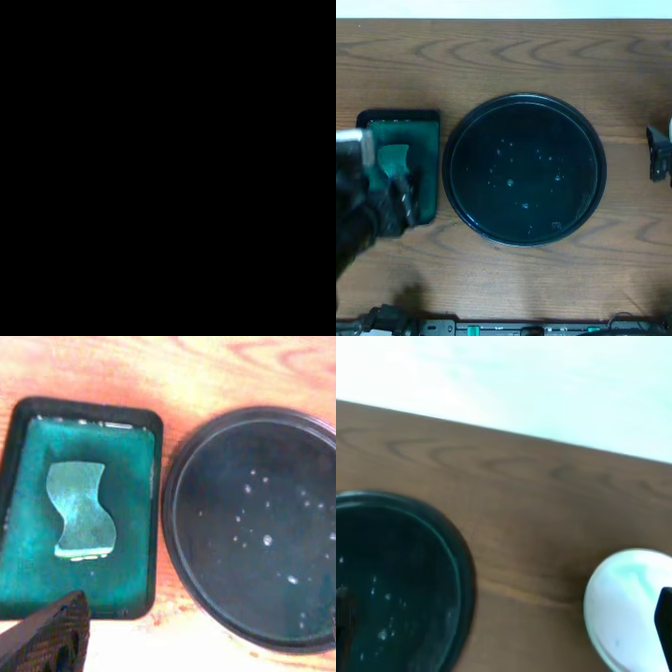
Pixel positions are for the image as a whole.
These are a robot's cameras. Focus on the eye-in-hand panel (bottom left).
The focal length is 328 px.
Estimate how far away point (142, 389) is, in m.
0.500
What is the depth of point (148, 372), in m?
0.513
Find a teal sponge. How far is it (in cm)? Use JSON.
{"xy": [78, 508], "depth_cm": 38.6}
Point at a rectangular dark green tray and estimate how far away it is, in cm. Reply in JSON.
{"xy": [9, 513], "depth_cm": 38.9}
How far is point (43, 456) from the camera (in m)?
0.424
